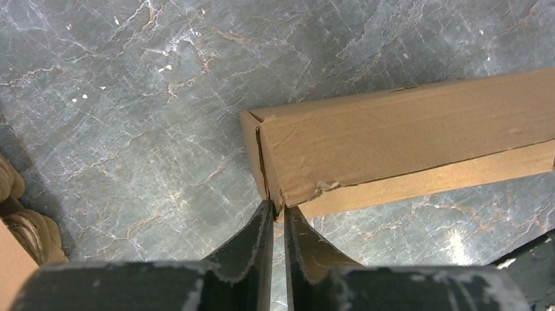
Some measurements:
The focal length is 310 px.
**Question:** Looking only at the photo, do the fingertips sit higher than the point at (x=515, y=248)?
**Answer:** yes

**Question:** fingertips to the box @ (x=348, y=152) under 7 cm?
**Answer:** yes

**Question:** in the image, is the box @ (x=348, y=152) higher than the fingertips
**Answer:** yes

